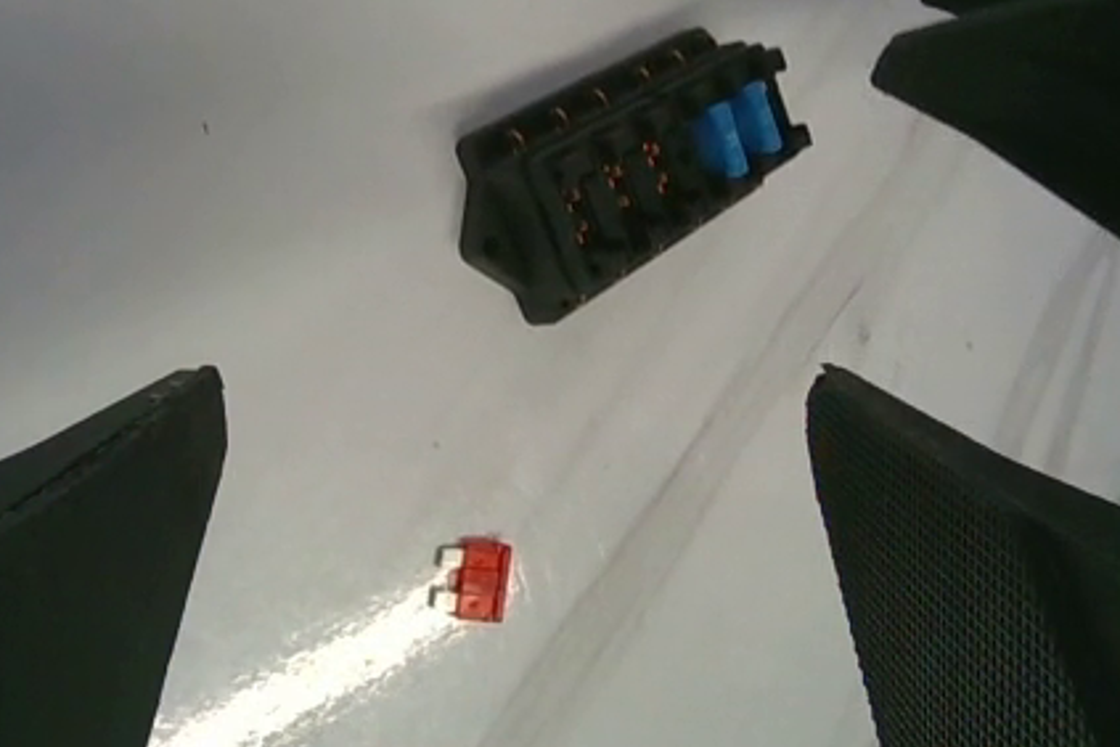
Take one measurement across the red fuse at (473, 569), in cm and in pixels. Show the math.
True span ≈ 1.9 cm
Endpoints: (466, 617), (478, 538)
Span in the image = √((478 - 466)² + (617 - 538)²) = 80 px
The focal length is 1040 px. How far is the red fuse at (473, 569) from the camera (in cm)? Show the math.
Distance from the camera = focal length × true span / span in the image = 1040 × 1.9 / 80 = 24.7 cm
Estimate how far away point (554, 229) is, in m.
0.254
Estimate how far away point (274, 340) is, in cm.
22.7
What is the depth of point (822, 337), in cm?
34.0
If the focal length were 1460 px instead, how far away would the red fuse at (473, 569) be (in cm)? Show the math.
Distance from the camera = focal length × true span / span in the image = 1460 × 1.9 / 80 = 34.7 cm
